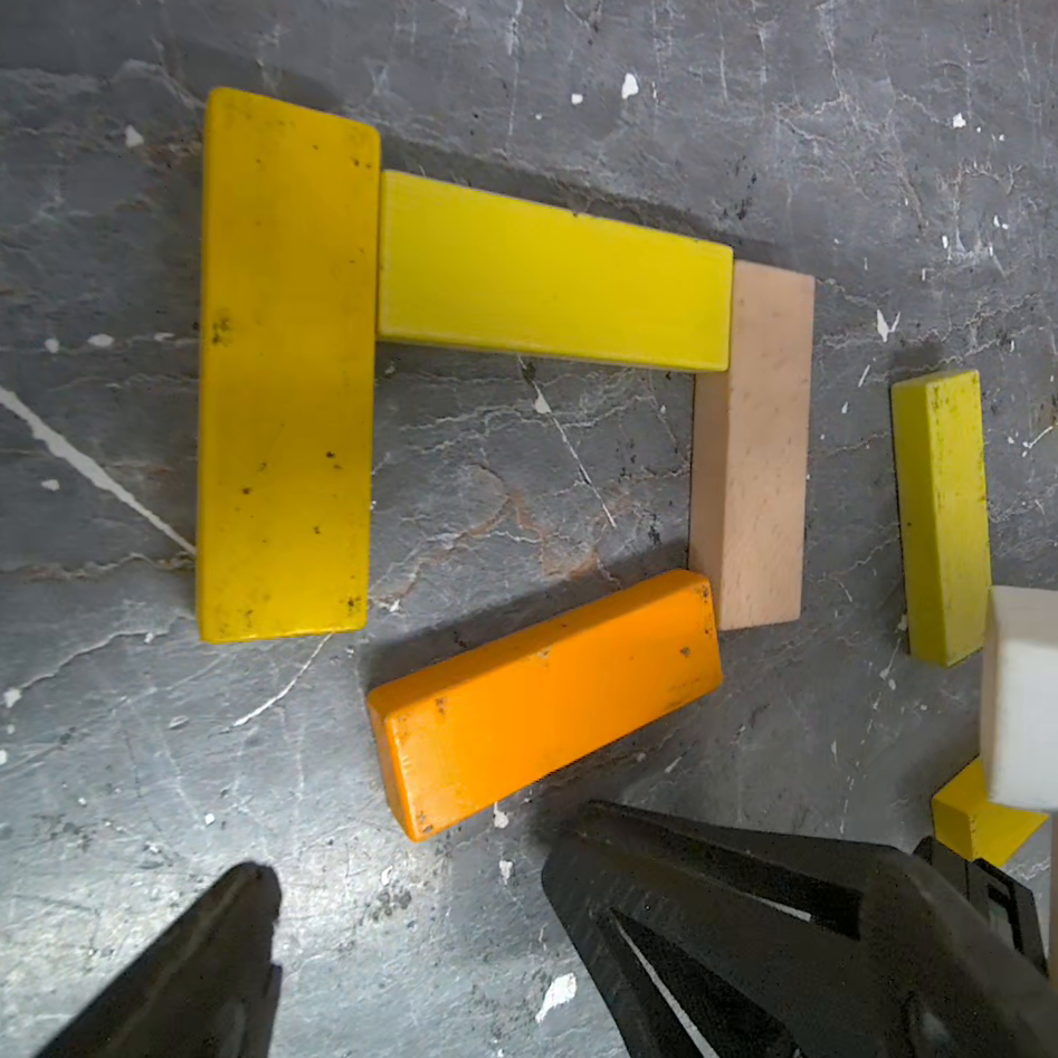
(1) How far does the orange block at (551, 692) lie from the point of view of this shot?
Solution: The orange block at (551, 692) appears at a camera distance of 167 mm.
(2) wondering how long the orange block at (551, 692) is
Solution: The overall length of the orange block at (551, 692) works out to 86 mm.
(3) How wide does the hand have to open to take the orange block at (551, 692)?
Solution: The orange block at (551, 692) measures 31 mm across.
